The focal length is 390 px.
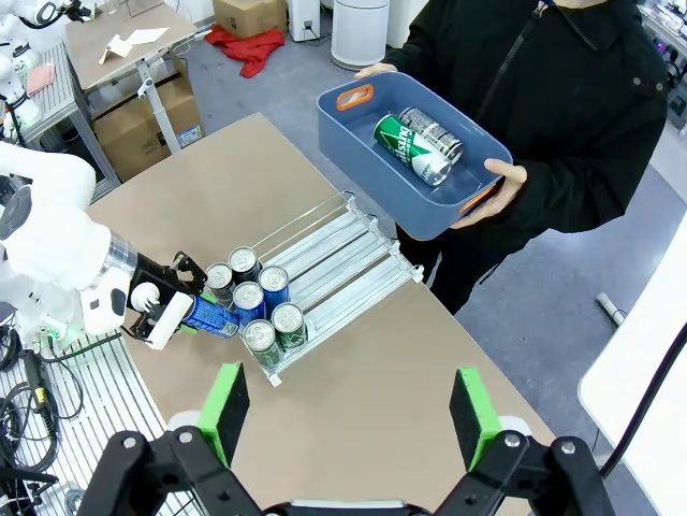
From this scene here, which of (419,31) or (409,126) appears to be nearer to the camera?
(409,126)

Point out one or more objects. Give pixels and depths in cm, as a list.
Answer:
- dispenser [348,253]: 83.2 cm

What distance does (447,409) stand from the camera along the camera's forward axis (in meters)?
0.68

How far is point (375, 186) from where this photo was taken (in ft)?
1.89

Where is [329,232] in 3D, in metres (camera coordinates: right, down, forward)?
(-0.028, -0.080, 0.856)

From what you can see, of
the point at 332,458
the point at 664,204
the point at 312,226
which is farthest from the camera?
the point at 664,204

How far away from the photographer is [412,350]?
0.74 m

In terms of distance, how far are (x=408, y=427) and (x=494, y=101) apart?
606 millimetres

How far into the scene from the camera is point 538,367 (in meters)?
1.65

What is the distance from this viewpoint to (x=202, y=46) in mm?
2713

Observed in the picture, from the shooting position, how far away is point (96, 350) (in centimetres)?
84.0

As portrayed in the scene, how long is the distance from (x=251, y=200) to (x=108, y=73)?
107.1cm

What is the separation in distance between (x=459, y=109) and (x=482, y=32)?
0.16m

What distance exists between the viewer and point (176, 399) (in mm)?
683

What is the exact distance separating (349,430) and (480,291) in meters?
1.34

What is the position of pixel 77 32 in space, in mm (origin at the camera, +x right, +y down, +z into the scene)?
(-1503, -1345, 1526)

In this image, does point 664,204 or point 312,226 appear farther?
point 664,204

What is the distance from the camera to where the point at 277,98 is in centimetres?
234.2
